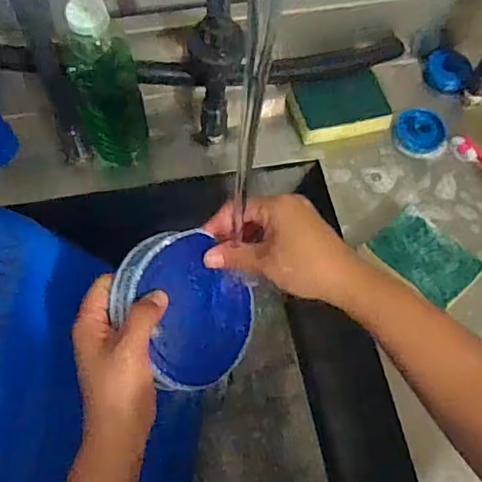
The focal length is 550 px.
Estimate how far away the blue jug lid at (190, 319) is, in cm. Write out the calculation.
Edges: (180, 231), (180, 390)
Physical span ≈ 12.4 cm
Span in the image = 390 - 231 = 159 px
Distance = focal length × physical span / span in the image = 550 × 12.4 / 159 = 42.9 cm
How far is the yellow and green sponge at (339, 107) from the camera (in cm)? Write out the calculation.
Edges: (289, 116), (386, 98)
Physical span ≈ 11.2 cm
Span in the image = √((386 - 289)² + (116 - 98)²) = 99 px
Distance = focal length × physical span / span in the image = 550 × 11.2 / 99 = 62.2 cm
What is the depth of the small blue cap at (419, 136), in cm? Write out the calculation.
Edges: (391, 132), (447, 132)
Physical span ≈ 6.3 cm
Span in the image = 447 - 391 = 56 px
Distance = focal length × physical span / span in the image = 550 × 6.3 / 56 = 61.9 cm
